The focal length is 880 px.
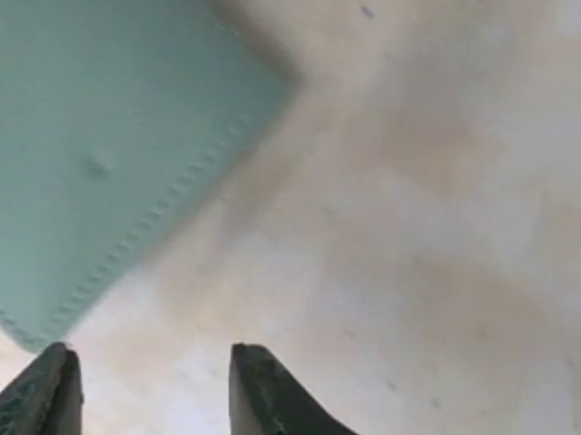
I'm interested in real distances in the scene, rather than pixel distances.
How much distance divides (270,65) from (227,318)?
57 mm

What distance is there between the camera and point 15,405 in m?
0.11

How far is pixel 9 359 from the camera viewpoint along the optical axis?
21.7 centimetres

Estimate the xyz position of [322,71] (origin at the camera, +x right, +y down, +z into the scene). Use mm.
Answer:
(6, -28, 170)

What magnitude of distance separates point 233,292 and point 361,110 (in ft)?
0.16

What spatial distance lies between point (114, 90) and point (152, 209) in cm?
2.4

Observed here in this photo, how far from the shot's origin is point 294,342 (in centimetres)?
18.9

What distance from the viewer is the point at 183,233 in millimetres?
190

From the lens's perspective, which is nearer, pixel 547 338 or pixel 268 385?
pixel 268 385

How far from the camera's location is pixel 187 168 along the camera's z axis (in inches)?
6.48

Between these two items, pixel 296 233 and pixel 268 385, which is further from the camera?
pixel 296 233

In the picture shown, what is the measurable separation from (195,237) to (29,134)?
0.04 meters

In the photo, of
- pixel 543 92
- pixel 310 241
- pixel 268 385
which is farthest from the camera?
pixel 310 241

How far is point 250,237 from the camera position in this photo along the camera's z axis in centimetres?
18.5

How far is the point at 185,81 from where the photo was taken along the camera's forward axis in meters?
0.16

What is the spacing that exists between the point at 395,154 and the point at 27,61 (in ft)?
0.24

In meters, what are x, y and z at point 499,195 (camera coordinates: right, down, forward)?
(0.038, -0.004, 0.167)

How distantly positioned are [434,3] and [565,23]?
0.02m

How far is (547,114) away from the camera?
0.528 ft

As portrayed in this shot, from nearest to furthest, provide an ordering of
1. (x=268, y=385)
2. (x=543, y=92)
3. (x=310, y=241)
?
(x=268, y=385)
(x=543, y=92)
(x=310, y=241)

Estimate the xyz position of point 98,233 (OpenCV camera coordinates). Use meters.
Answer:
(-0.038, 0.003, 0.167)

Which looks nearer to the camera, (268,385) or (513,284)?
(268,385)

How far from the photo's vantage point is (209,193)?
0.608ft
